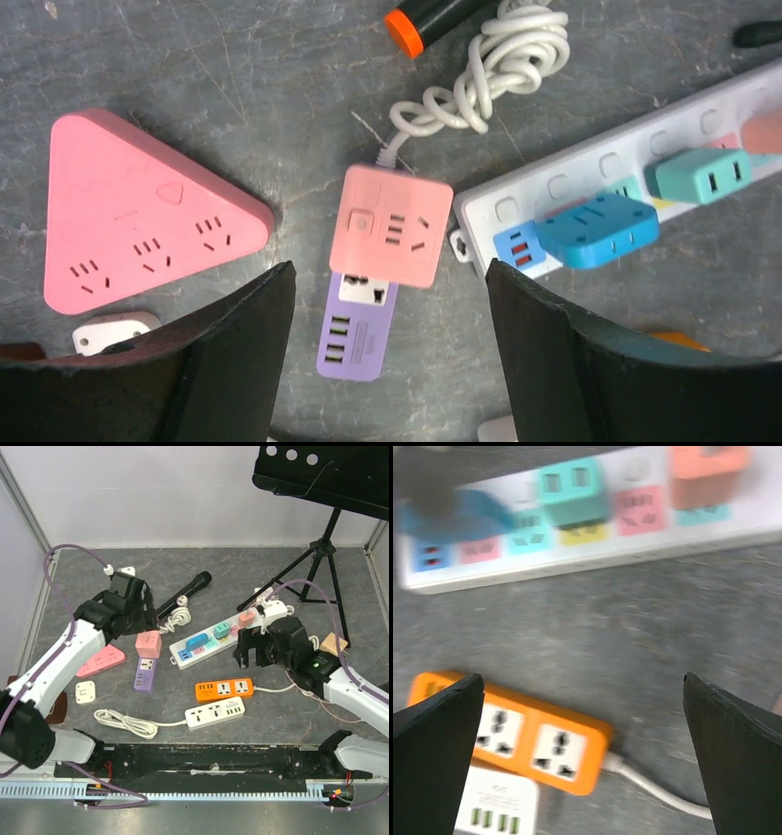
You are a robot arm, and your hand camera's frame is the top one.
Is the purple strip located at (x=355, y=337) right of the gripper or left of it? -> Left
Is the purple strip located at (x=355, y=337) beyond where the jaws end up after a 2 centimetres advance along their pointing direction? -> Yes
